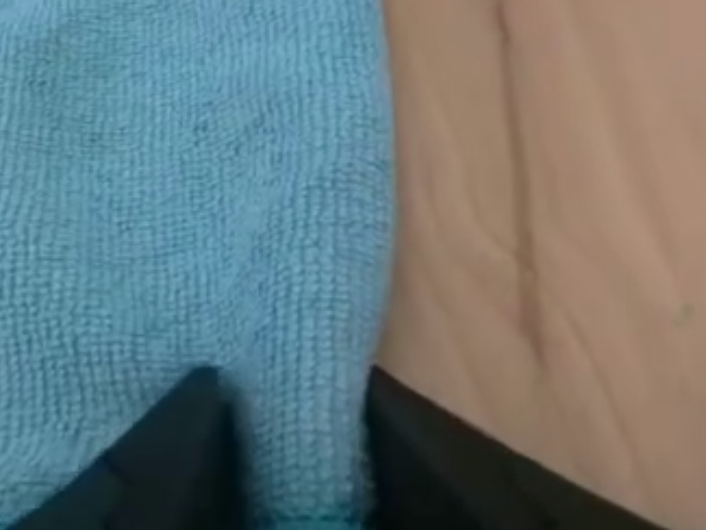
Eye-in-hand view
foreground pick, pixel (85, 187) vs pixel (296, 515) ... pixel (296, 515)
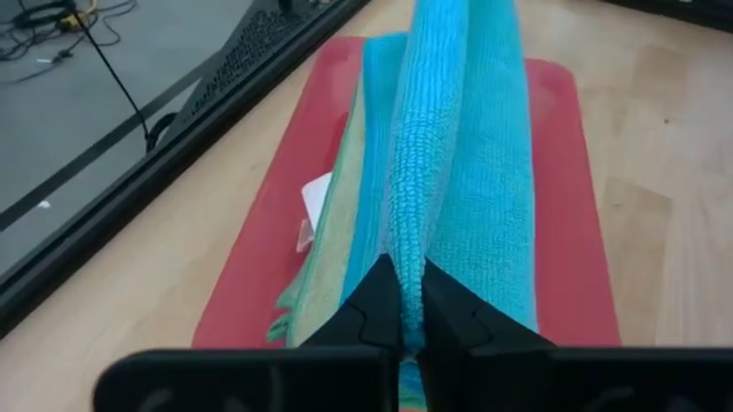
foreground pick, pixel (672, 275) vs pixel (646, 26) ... pixel (672, 275)
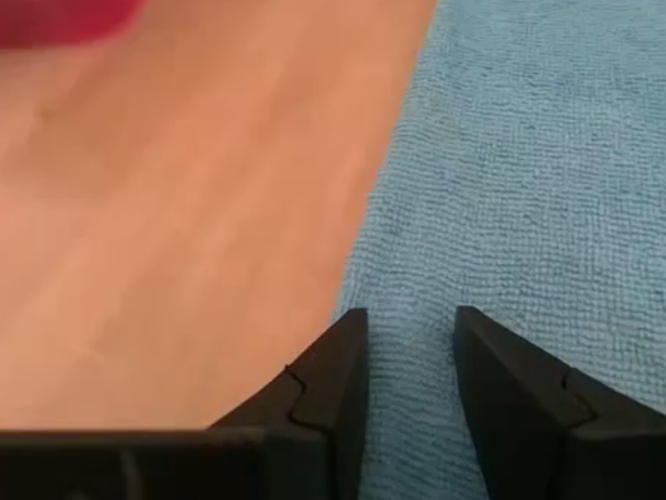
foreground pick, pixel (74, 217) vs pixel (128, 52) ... pixel (74, 217)
